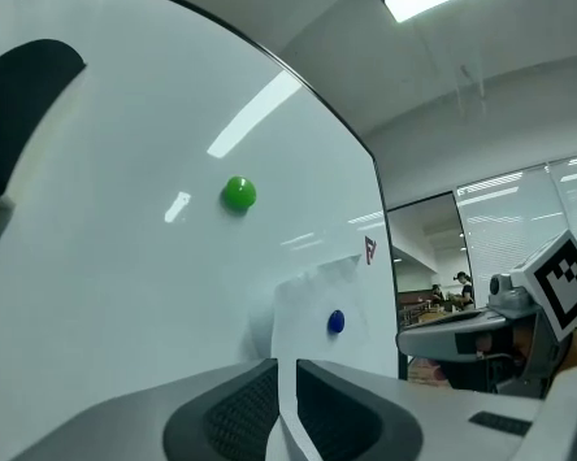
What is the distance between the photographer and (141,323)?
0.10m

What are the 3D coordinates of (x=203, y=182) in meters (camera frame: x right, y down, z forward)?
(-0.070, -0.041, 0.157)

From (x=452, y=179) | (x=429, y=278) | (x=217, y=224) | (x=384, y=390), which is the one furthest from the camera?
(x=429, y=278)

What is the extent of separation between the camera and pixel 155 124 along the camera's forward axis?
0.452 feet

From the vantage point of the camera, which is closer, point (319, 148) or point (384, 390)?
point (384, 390)

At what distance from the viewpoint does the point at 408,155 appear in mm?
2375

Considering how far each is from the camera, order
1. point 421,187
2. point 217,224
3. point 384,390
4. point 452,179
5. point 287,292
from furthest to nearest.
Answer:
point 421,187 → point 452,179 → point 287,292 → point 217,224 → point 384,390

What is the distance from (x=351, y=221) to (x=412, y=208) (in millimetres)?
2543

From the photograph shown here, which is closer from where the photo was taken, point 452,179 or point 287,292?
point 287,292

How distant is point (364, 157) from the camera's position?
0.51 meters

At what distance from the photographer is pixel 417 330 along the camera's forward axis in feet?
0.48

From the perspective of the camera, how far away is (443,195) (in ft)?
6.65

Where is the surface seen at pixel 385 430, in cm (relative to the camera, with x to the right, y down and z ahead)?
(2.8, 5.6, 3.5)

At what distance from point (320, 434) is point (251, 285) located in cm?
12.0

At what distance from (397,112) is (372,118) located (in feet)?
1.14

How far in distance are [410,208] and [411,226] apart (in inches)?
14.69

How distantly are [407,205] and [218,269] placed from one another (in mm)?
2727

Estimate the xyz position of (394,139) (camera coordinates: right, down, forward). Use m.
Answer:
(1.478, -1.340, 2.545)

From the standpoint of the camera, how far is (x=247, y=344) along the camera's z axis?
13.9 cm

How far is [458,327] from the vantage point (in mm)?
119

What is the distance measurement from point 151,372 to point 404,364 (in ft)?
1.79

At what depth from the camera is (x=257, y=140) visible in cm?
21.9

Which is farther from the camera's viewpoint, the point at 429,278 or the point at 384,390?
the point at 429,278
